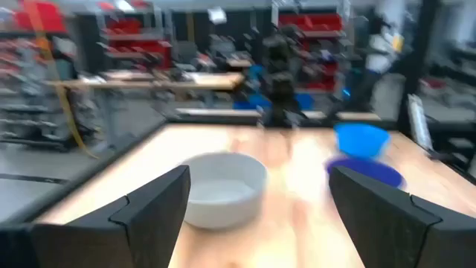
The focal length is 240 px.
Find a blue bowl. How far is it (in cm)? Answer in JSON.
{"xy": [355, 141], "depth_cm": 55.9}
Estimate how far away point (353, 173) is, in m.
0.09
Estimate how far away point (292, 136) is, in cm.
69.6
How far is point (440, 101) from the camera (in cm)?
391.8
